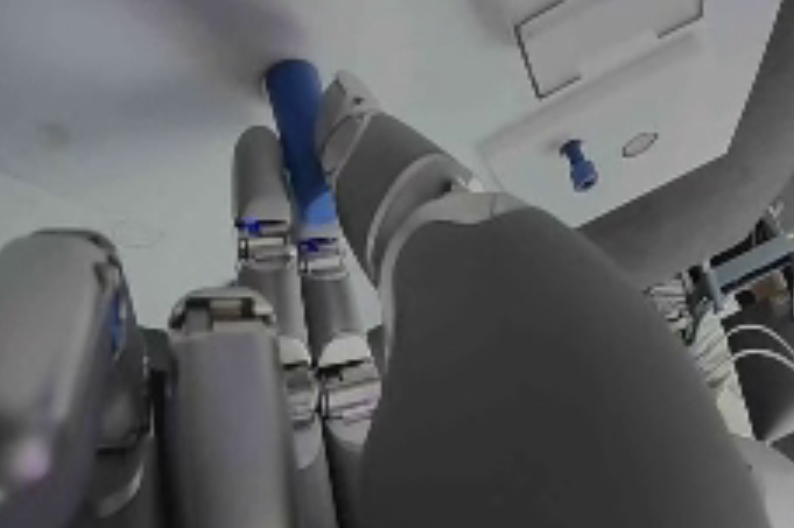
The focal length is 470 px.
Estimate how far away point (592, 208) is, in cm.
32.5
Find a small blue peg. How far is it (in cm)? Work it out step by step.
Pixel: (295, 106)
Edge pixels: (289, 60), (310, 230)
Size in the image = √((310 − 289)² + (230 − 60)²) = 171 px
Actual size ≈ 4.6 cm
Depth = focal length × actual size / size in the image = 470 × 4.6 / 171 = 12.6 cm
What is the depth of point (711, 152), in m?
0.306
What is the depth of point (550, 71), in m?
0.151
